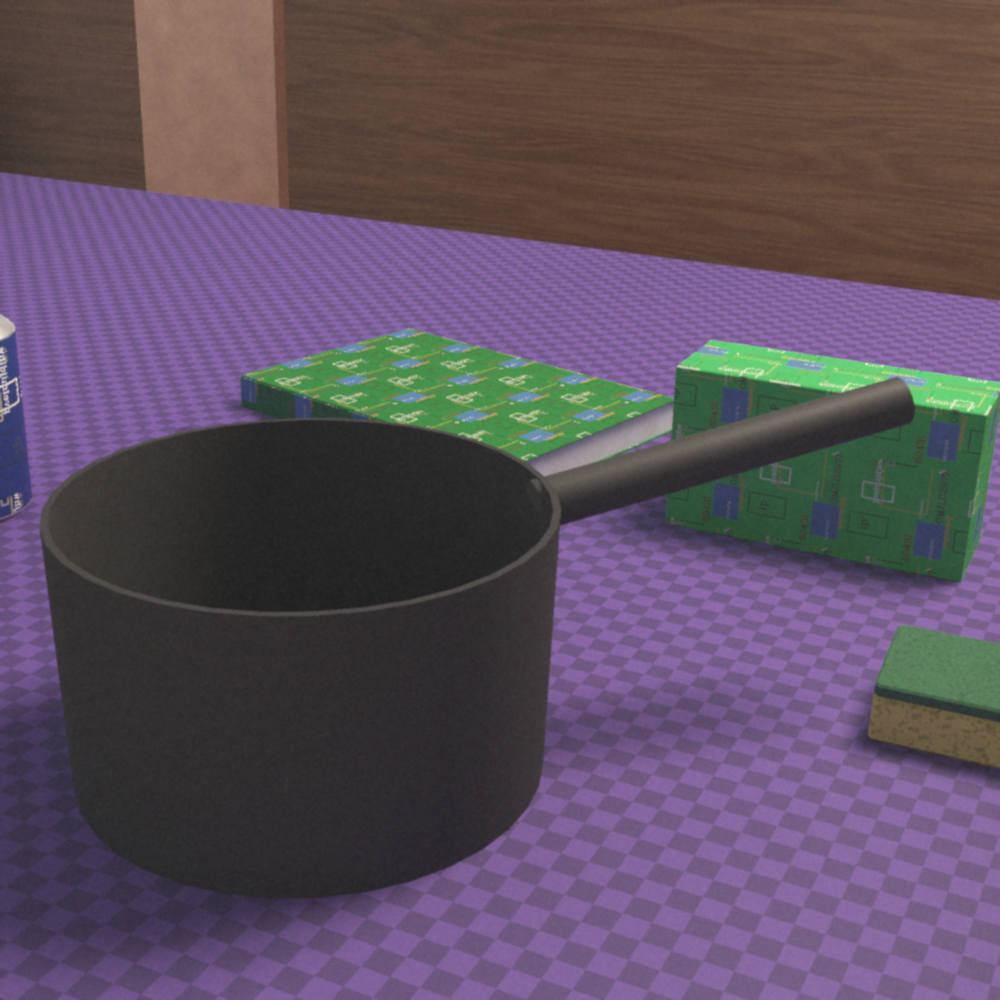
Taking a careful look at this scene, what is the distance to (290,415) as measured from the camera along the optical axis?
1011 millimetres

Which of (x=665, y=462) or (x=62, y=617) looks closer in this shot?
(x=62, y=617)

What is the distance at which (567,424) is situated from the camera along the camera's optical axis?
955 millimetres

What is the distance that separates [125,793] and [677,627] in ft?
1.001

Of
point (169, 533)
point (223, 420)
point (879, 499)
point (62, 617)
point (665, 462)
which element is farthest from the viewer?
point (223, 420)

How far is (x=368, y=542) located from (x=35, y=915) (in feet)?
0.766

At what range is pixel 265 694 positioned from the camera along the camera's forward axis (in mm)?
502

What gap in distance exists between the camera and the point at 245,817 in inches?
20.59

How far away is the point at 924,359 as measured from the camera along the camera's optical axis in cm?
119.2

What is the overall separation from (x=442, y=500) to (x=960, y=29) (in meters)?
2.646

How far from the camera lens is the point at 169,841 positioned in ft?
1.762

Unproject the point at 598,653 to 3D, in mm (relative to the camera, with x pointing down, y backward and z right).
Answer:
(74, -715, 47)

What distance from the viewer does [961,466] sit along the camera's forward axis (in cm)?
77.8

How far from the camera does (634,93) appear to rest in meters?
3.298

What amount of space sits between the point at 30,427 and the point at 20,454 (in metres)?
0.157

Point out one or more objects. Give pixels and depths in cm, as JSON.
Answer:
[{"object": "box", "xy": [850, 486], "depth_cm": 80.8}, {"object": "book", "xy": [466, 398], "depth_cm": 99.9}]

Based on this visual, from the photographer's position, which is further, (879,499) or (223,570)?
(879,499)

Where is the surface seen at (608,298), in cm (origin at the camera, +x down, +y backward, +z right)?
(-18.2, -134.8, 9.8)
